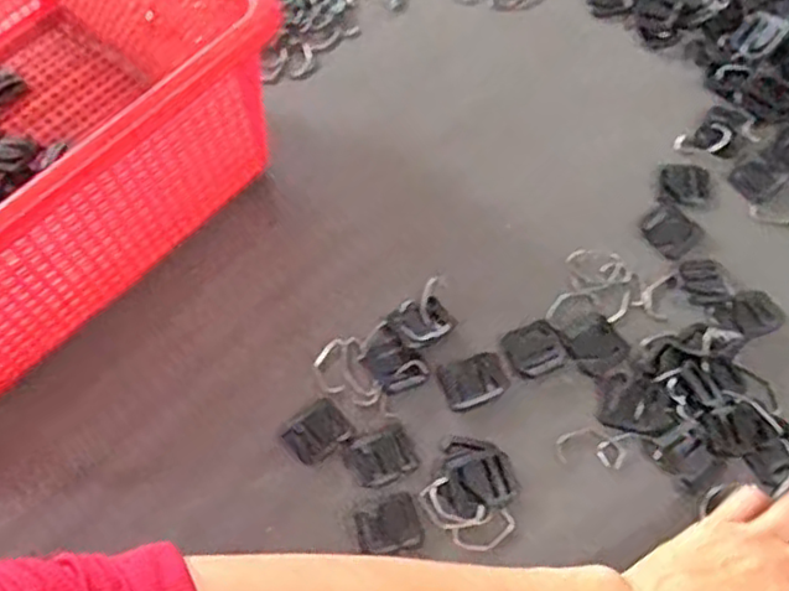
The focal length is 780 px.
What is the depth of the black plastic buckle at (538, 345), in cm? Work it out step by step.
Endpoints: (508, 363), (560, 337)
Physical span ≈ 3.3 cm
Span in the image = √((560 − 508)² + (363 − 337)²) = 58 px
Depth = focal length × physical span / span in the image = 780 × 3.3 / 58 = 44.4 cm
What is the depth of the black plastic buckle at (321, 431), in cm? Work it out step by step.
Endpoints: (290, 452), (342, 412)
Physical span ≈ 3.7 cm
Span in the image = √((342 − 290)² + (452 − 412)²) = 66 px
Depth = focal length × physical span / span in the image = 780 × 3.7 / 66 = 43.7 cm
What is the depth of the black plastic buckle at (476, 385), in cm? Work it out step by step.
Endpoints: (442, 392), (503, 369)
Physical span ≈ 3.7 cm
Span in the image = √((503 − 442)² + (392 − 369)²) = 65 px
Depth = focal length × physical span / span in the image = 780 × 3.7 / 65 = 44.4 cm
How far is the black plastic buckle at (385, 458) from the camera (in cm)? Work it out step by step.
Endpoints: (348, 468), (411, 439)
Physical span ≈ 3.8 cm
Span in the image = √((411 − 348)² + (468 − 439)²) = 69 px
Depth = focal length × physical span / span in the image = 780 × 3.8 / 69 = 43.0 cm
